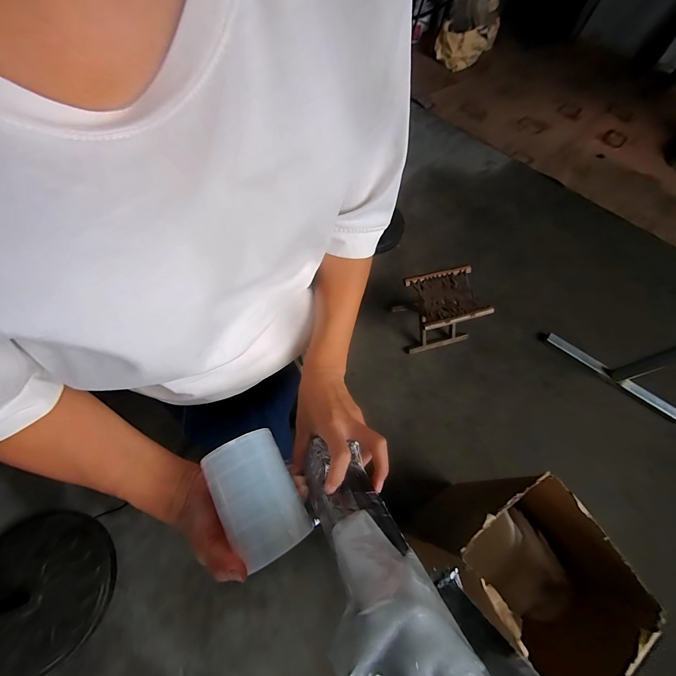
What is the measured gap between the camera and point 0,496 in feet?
3.513

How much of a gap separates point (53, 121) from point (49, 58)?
0.065 feet

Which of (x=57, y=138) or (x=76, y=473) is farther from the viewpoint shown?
(x=76, y=473)

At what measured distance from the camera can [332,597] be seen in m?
0.947

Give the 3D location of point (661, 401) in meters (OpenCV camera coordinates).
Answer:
(1.326, 0.262, 1.242)

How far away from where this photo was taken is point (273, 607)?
0.964 m

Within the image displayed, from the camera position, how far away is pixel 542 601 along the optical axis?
740 mm

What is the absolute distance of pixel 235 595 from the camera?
0.964m

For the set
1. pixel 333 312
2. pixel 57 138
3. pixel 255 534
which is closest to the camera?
pixel 57 138

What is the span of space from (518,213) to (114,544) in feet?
8.072

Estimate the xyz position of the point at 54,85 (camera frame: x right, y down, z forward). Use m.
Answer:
(-0.107, -0.095, 0.114)

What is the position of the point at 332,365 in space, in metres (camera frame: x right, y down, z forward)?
(-0.006, 0.032, 0.349)

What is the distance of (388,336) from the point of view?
4.686 ft

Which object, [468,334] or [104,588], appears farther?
[468,334]

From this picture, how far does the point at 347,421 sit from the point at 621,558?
73.9cm

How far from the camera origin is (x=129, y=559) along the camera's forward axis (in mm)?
1007

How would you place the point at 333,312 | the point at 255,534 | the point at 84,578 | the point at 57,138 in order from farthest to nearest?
the point at 84,578
the point at 333,312
the point at 255,534
the point at 57,138

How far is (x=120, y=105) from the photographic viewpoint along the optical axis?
4.97 inches

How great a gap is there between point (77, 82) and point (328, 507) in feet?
0.994

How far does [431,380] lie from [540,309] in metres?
0.673

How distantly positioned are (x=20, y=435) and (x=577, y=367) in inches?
68.83

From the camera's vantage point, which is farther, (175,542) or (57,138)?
(175,542)

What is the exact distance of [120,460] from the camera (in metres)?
0.280
